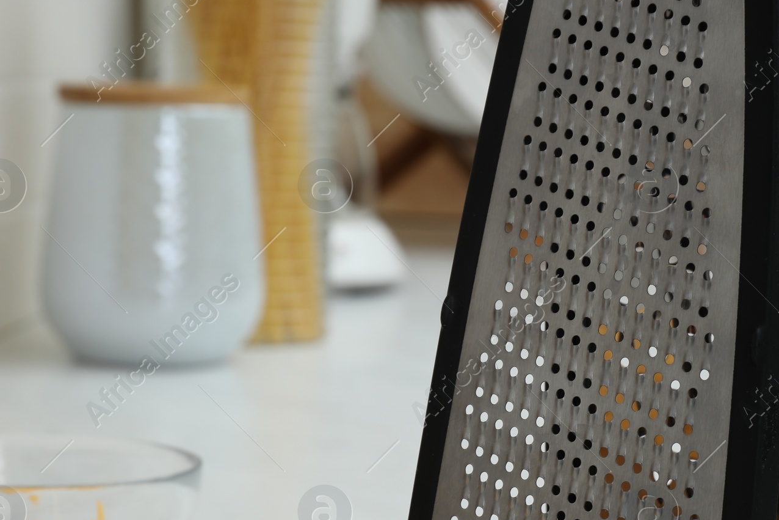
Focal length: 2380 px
> Ignore everything else; how wide is the white ceramic canister @ (x=152, y=225)? Don't use digits.
ten centimetres
> What length does the wooden canister lid @ (x=148, y=93) have? Don't use digits.
nine centimetres
> I want to know how far the white ceramic canister @ (x=152, y=225) is from the wooden canister lid @ (x=148, y=93). Don't use digits.
six centimetres
> Which object lies further away from the lens, the box grater @ (x=658, y=335) or the white ceramic canister @ (x=152, y=225)?
the white ceramic canister
